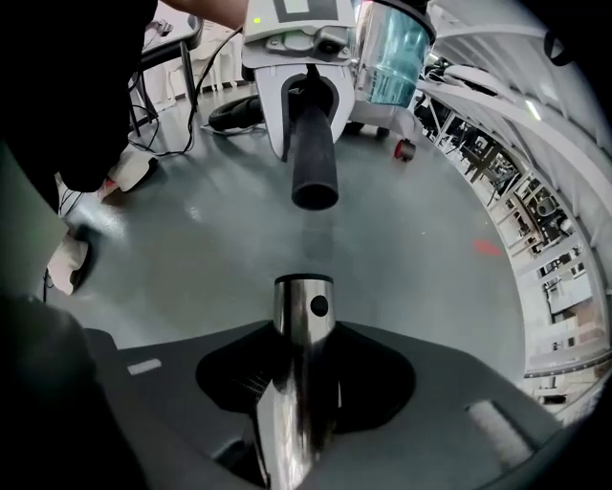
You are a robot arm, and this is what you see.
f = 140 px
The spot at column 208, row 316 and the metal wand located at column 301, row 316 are nine centimetres apart.
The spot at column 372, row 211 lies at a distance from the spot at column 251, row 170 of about nineteen centimetres.
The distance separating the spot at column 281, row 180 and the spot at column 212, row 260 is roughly fourteen centimetres.
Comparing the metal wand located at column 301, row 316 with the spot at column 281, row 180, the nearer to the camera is the metal wand located at column 301, row 316.
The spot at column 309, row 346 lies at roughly eight centimetres from the camera.
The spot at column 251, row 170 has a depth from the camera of twenty centimetres.
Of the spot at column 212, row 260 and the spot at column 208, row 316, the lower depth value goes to the spot at column 208, row 316.
